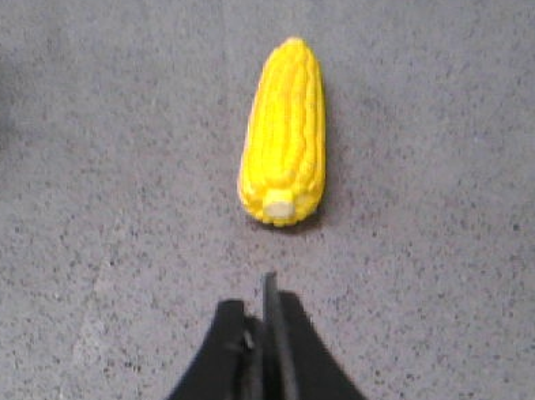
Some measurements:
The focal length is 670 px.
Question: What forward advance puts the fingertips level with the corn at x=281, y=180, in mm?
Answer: 247 mm.

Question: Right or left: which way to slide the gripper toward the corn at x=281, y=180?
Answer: Right.

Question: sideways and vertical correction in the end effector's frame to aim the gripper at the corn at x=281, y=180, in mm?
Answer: 14 mm right, 67 mm down.

